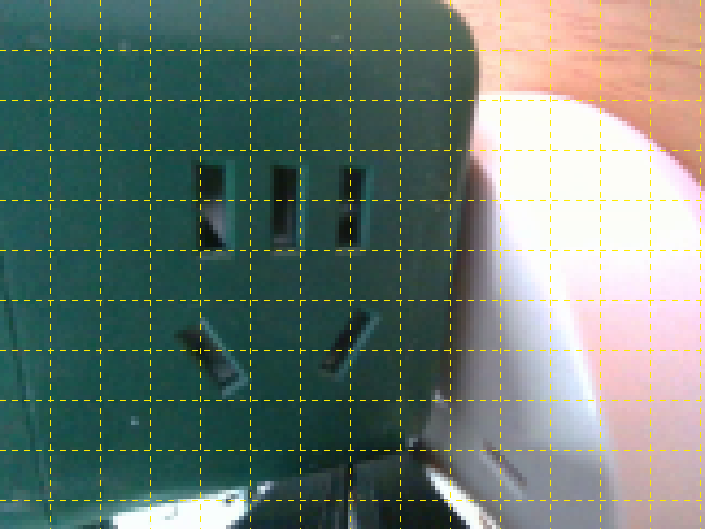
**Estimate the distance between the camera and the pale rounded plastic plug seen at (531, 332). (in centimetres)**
4.7

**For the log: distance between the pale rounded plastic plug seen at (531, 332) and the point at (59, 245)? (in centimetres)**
4.6

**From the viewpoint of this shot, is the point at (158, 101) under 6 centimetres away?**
yes

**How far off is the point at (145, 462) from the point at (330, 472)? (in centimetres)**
2.9

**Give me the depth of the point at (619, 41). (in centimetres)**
6.2

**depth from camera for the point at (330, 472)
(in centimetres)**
6.5

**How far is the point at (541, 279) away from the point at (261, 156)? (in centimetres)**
3.1

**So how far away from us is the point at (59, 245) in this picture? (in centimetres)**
3.6

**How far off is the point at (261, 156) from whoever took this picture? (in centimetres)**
4.0

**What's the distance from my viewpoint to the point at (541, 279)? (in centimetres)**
4.6

